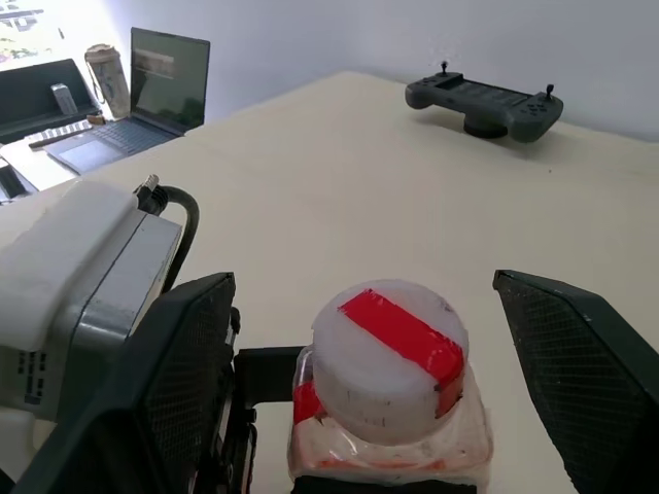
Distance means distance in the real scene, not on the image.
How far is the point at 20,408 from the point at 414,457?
0.095 metres

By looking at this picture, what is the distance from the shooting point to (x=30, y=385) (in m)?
0.095

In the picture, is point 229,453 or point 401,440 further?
point 229,453

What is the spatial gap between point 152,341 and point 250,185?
0.462 meters

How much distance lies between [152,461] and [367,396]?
0.040 metres

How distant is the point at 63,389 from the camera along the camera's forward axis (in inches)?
3.82

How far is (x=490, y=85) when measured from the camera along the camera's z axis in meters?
0.590

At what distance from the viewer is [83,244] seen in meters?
0.105

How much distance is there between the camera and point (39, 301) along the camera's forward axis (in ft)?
0.295

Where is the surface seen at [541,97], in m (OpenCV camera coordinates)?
(0.282, -0.196, 0.526)

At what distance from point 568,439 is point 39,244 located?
125 mm

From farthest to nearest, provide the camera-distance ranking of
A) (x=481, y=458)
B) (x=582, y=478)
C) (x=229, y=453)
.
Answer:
1. (x=229, y=453)
2. (x=481, y=458)
3. (x=582, y=478)

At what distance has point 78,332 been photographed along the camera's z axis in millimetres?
93

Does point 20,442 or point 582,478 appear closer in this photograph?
point 582,478

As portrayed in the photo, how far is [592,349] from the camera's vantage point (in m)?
0.067

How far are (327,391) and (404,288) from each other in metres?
0.029

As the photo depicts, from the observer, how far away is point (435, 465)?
0.090 metres

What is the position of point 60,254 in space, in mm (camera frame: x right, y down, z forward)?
(-66, 2, 100)

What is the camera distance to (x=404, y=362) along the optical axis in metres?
0.083

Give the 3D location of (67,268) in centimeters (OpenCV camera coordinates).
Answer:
(-6.3, 0.5, 9.8)

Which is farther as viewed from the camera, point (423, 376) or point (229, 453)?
point (229, 453)

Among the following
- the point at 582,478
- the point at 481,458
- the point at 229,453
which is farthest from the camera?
the point at 229,453
